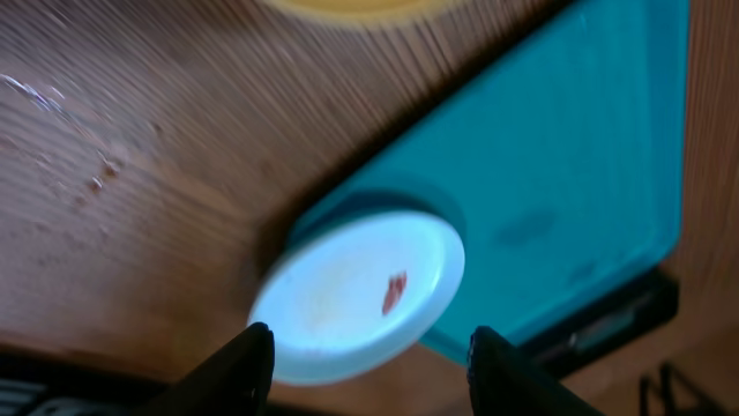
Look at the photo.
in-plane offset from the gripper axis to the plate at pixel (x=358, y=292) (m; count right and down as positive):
[-0.011, 0.132]
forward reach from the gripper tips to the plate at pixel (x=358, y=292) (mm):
184
